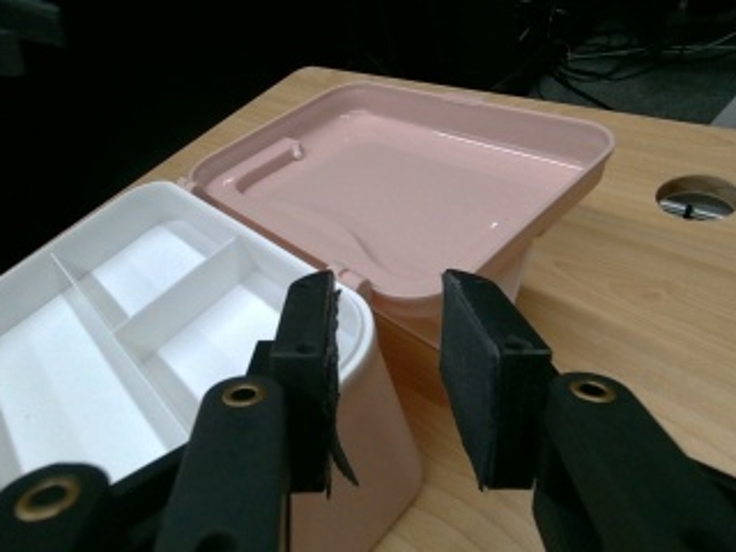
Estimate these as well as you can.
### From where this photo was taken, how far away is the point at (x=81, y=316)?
27.2 cm

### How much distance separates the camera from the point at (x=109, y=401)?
22.5 cm

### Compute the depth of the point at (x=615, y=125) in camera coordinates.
43.8 cm

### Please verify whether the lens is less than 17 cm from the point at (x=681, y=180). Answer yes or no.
no

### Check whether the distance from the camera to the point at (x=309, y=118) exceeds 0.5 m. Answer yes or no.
no

